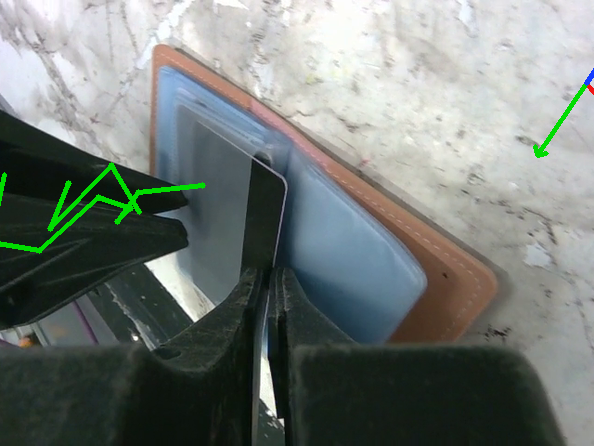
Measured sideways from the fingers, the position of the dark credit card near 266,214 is 0.1 cm left.
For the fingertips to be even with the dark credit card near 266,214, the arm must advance 1.7 cm.
